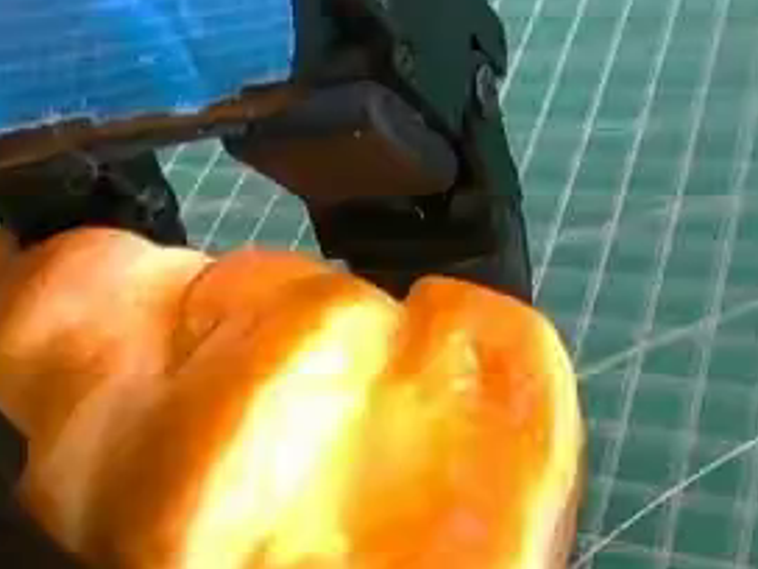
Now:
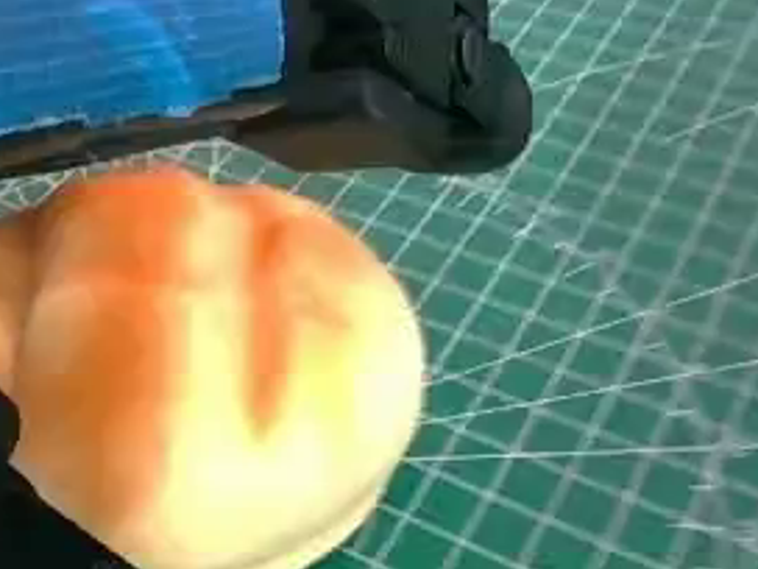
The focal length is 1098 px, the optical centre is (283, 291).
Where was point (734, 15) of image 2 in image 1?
[616, 306]
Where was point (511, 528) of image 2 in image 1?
out of view
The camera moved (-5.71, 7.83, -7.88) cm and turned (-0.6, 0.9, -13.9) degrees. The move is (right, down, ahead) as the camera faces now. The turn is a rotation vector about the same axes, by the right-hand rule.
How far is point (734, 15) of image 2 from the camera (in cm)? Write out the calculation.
Same point in image 1: (616, 306)
Lens distortion: small
Without the rotation = (616, 306) rotated by (0.6, -0.9, 13.9) degrees = (585, 372)
Shift in y = 372 - 15 = 357 px
Pixels from centre = 372 - 291 = 81 px
Depth = (focal length * move down - pixels from centre * move ahead) / shift = (1098 * 7.83 - 81 * (-7.88)) / 357 = (8597.34 - (-638.28)) / 357 = 9235.62 / 357 = 25.9 cm
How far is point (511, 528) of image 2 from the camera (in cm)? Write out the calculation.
Same point in image 1: out of view, so can't triangulate
Depth ≈ 16.9 cm
